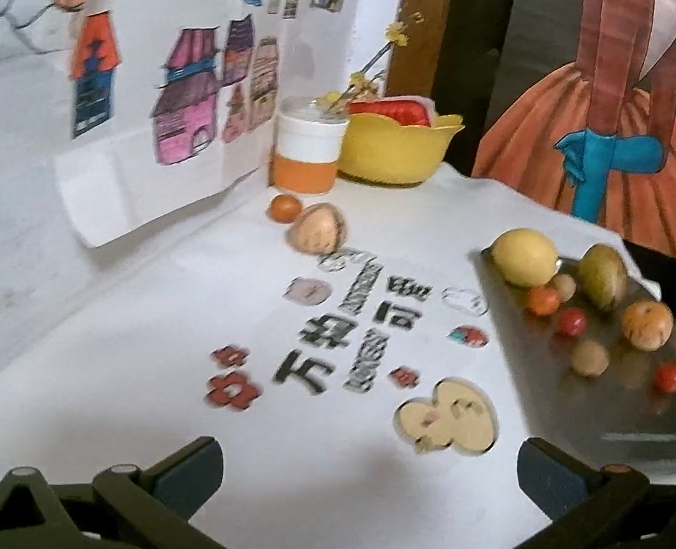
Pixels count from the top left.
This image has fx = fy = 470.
Q1. Camera distance of point (319, 87)? Use cm. Leave out the unit.
A1. 64.0

Q2. As seen in the photo, which lies farther from the camera: point (628, 136) or point (403, 179)?
A2. point (628, 136)

Q3. Quick one: depth of point (237, 528)? Use cm. Leave out the unit.
A3. 17.5

